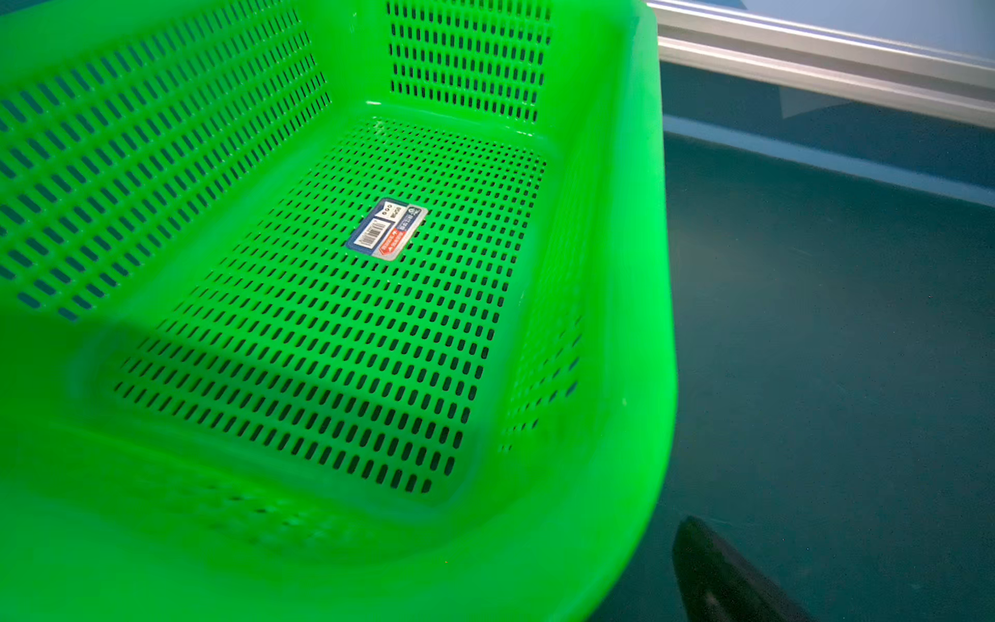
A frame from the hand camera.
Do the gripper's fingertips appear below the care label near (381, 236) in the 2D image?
Yes.
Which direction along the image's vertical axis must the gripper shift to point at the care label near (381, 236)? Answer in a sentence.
It's up.
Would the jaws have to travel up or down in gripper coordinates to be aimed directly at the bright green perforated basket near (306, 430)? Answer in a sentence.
Move the gripper down.
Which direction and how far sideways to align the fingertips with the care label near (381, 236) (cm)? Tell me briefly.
Close to 6.9cm to the left.
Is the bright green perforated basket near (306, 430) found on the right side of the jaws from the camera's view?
no
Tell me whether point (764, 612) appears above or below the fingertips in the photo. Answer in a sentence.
Point (764, 612) appears below the fingertips in the photo.
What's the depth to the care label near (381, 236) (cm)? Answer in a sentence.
The depth is 23.1cm.
